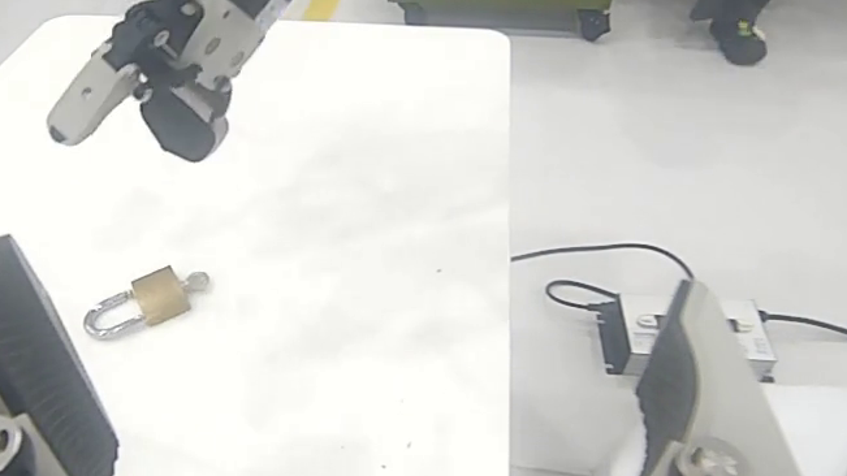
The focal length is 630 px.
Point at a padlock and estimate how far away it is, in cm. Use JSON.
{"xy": [160, 291], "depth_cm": 45.7}
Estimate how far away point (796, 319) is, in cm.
115.3
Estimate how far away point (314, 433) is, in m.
0.395
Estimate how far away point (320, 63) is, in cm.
69.4
